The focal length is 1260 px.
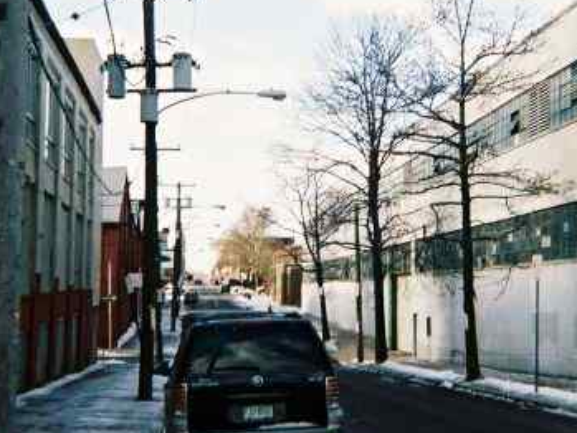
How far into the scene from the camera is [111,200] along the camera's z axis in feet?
221

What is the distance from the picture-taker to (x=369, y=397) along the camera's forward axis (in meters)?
28.7

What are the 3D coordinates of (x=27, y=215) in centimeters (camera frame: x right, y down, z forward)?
(-632, -3, 3094)

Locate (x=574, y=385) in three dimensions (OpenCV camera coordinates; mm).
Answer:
(7512, 4448, 32980)

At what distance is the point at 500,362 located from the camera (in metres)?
42.0

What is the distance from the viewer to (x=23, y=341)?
30.0 meters

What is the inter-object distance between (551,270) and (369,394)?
9598mm

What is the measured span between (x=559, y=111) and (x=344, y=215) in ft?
51.8

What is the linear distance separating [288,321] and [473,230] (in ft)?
109

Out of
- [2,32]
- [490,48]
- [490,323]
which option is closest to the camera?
[2,32]

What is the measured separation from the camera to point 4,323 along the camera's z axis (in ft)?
23.0

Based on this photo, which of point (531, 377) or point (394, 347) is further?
point (394, 347)

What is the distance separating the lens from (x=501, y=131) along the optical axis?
43.6 meters

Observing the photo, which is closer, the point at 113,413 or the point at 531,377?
the point at 113,413

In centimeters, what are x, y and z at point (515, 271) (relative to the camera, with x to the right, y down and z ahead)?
(736, 180, 4075)

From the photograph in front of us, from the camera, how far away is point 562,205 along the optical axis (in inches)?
1435

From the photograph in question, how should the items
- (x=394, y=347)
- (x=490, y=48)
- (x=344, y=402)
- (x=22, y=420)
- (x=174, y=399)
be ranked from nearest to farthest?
(x=174, y=399) → (x=22, y=420) → (x=344, y=402) → (x=490, y=48) → (x=394, y=347)

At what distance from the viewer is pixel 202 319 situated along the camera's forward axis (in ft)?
45.0

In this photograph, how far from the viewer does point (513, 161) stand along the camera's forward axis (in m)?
41.8

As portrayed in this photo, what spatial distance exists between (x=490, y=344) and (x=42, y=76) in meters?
18.8

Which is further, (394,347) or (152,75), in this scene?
(394,347)

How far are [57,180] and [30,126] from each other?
4.98m

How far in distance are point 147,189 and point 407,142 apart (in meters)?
26.4
